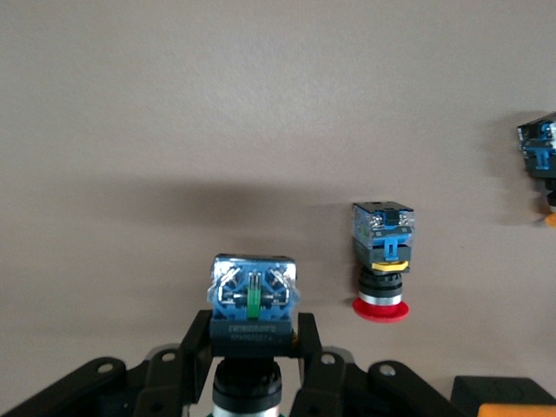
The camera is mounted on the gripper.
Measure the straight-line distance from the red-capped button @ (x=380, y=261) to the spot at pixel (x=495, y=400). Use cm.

15.8 cm

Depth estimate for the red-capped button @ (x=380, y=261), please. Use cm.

21.3 cm

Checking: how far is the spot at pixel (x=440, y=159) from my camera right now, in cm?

23.8 cm

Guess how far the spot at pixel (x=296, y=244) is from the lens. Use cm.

24.2 cm

